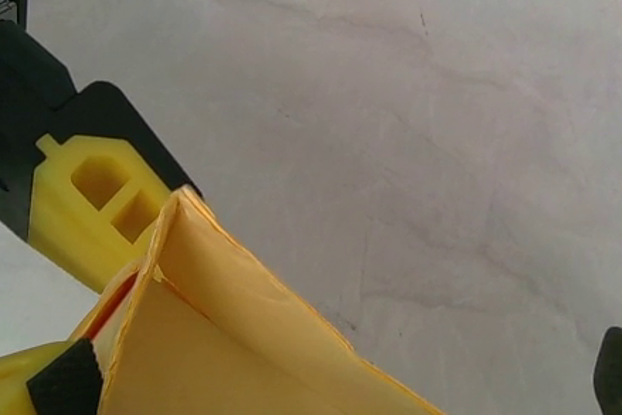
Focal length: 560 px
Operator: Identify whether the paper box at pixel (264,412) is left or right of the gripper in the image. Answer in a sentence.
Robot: Relative to my fingers, the paper box at pixel (264,412) is on my left.
